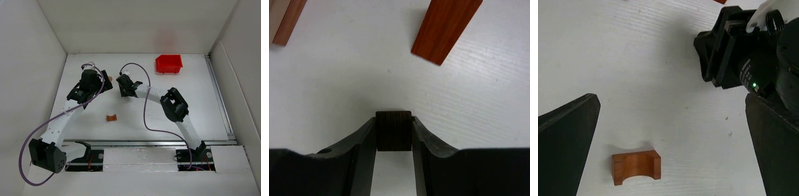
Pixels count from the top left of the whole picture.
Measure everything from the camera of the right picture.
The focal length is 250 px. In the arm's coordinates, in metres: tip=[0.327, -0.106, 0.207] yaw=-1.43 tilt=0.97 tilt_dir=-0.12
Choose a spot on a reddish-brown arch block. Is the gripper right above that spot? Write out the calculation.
Reddish-brown arch block: at (636, 166)
Going straight down, the gripper lands at: (625, 88)
Error right in the picture ≈ 0.013 m
Error up in the picture ≈ -0.102 m
Picture right, in the arm's axes = (cos(yaw), sin(yaw)) = (cos(-1.43), sin(-1.43)) = (0.140, -0.990)
Picture up, in the arm's axes = (-sin(yaw), cos(yaw)) = (0.990, 0.140)
Move = error right × picture right + error up × picture up = 0.013 × (0.140, -0.990) + (-0.102) × (0.990, 0.140) = (-0.099, -0.027) m
Goal = tip + move = (0.327, -0.106) + (-0.099, -0.027) = (0.228, -0.133) m
Distance to move = √((-0.099)² + (-0.027)²) = 0.103 m
Lined up (within 0.02 m)? 0.103 ≥ 0.02, so no
